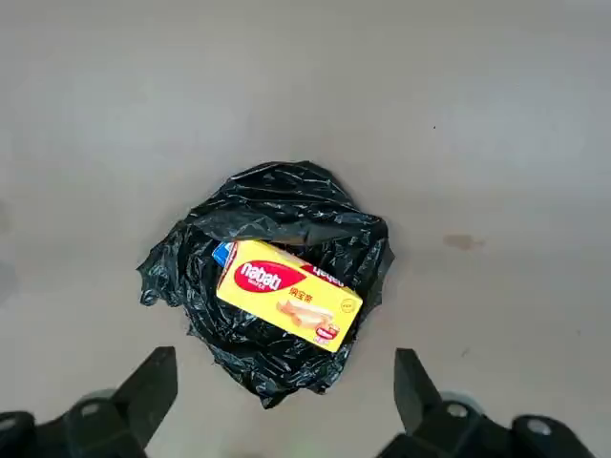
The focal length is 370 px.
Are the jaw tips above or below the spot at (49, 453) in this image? above
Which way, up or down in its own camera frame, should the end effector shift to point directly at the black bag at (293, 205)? up
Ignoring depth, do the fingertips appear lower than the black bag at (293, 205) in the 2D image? yes
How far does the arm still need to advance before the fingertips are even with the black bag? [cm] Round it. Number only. 42
